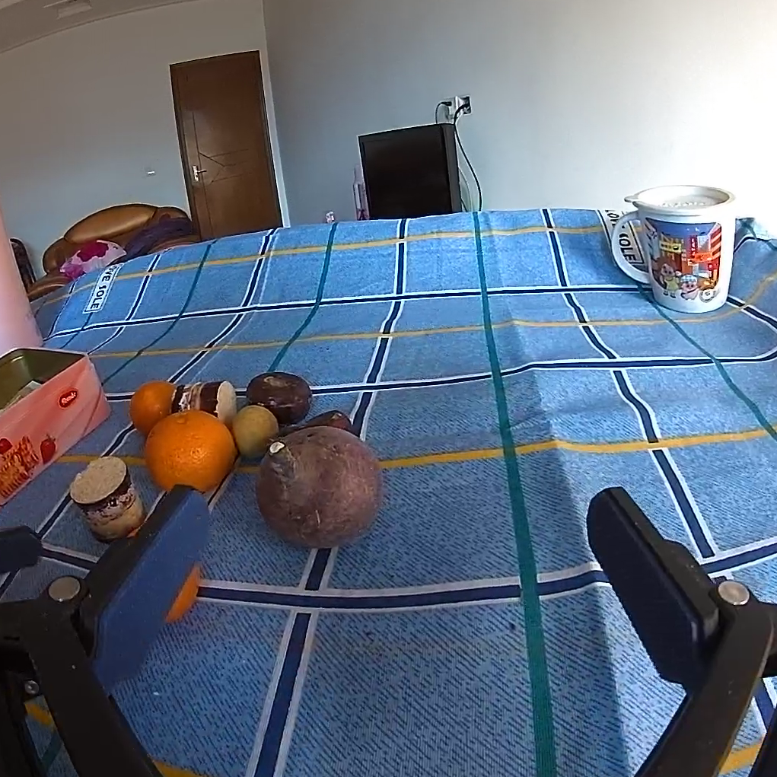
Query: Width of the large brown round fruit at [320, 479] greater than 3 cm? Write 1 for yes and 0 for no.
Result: 1
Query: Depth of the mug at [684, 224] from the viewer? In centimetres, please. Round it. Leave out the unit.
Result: 31
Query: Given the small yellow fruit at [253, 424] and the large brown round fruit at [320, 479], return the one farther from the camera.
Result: small yellow fruit
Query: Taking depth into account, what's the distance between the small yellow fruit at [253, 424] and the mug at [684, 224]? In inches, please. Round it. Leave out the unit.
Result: 13
